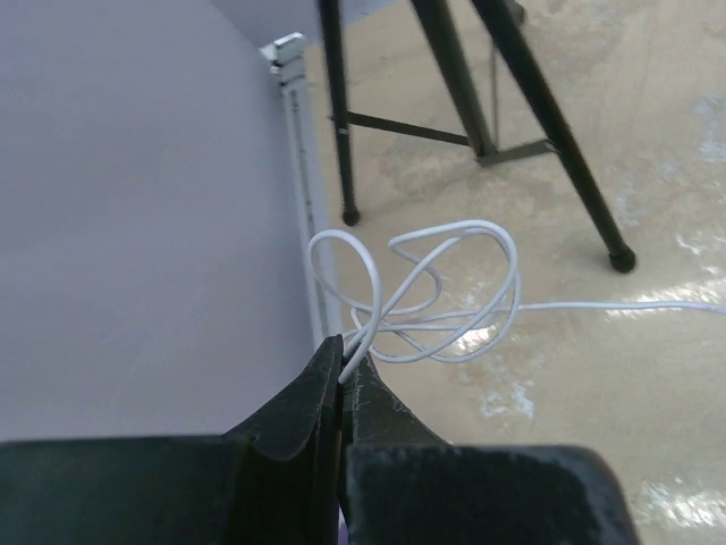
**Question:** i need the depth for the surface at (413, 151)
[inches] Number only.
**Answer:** 17.8

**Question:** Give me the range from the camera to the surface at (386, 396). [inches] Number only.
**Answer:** 3.8

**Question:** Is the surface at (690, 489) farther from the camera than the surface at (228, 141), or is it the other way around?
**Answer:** surface at (228, 141)

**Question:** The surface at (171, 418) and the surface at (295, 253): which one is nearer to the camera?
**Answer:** surface at (171, 418)

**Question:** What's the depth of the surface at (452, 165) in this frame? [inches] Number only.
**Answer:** 16.9

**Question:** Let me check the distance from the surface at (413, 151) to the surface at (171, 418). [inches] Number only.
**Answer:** 12.8

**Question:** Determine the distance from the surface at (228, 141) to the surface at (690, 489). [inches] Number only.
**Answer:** 19.4

